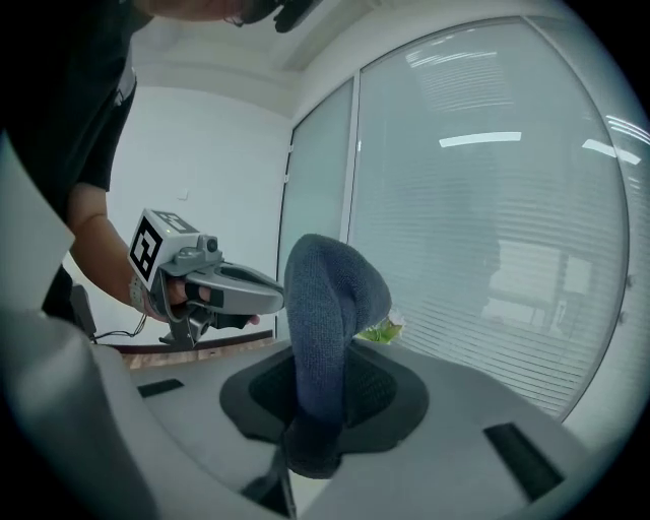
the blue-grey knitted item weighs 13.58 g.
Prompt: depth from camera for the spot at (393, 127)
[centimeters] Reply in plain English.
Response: Around 53.3 cm.

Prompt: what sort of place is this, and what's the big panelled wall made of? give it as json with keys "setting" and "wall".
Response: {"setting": "indoor room, like an office", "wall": "glass panels"}

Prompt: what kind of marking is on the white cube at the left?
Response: it has a black and white square marker pattern, like a blocky code.

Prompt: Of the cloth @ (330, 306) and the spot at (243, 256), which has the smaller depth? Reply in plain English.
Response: The closer one is the cloth @ (330, 306).

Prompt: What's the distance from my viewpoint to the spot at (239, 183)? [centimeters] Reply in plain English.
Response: About 120.6 cm.

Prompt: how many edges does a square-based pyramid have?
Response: a square-based pyramid has eight edges.

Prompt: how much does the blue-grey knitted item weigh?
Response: 13.58 g

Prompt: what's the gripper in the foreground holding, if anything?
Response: it's holding a blue-grey knitted item that looks like a sock.

